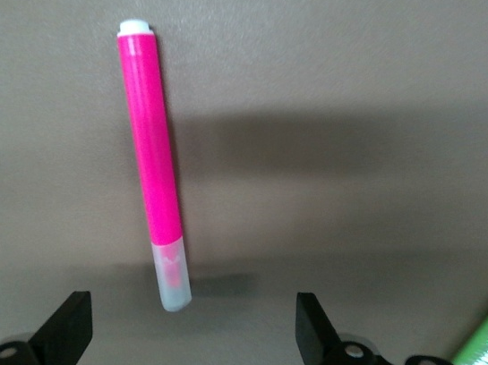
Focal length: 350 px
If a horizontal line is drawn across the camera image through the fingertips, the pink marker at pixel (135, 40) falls above it.
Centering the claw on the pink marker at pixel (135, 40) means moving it 2 cm to the left and 12 cm up.
